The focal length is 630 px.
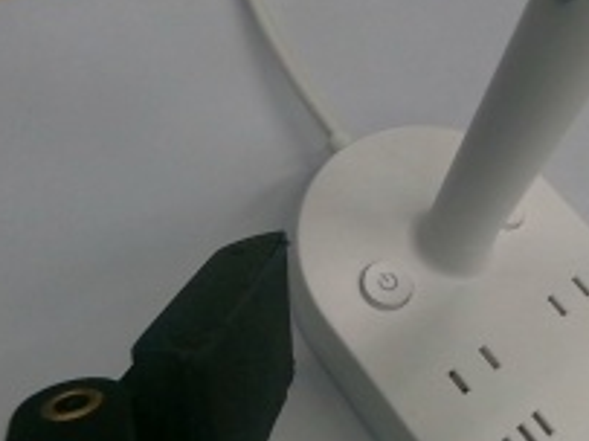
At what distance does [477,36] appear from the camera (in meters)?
0.300

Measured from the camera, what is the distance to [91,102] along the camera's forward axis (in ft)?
0.844

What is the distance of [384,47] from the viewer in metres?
0.288

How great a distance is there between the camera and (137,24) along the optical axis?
281 mm

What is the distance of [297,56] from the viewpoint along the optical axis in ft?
0.920

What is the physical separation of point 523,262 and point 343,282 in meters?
0.061

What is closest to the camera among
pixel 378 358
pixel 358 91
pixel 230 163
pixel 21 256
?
pixel 378 358

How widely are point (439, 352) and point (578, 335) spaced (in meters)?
0.047

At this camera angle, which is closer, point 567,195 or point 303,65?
point 567,195

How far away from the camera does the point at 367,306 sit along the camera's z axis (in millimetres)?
187

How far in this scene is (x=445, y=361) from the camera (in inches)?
7.05

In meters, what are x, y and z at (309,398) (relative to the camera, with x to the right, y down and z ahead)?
(0.005, 0.057, 0.201)

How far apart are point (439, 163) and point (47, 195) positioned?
0.445 feet

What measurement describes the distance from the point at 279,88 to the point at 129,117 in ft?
0.197

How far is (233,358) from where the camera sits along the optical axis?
77 millimetres

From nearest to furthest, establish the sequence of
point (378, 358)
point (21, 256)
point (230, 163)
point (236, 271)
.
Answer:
point (236, 271), point (378, 358), point (21, 256), point (230, 163)

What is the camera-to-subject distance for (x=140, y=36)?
27.8 centimetres

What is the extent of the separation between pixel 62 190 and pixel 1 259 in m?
0.031

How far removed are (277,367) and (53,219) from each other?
159 mm

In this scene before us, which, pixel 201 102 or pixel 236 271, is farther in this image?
pixel 201 102

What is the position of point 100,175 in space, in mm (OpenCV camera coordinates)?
(-67, -16, 241)

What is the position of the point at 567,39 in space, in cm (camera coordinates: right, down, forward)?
(5.3, -3.6, 11.6)

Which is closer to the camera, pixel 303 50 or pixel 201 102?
pixel 201 102
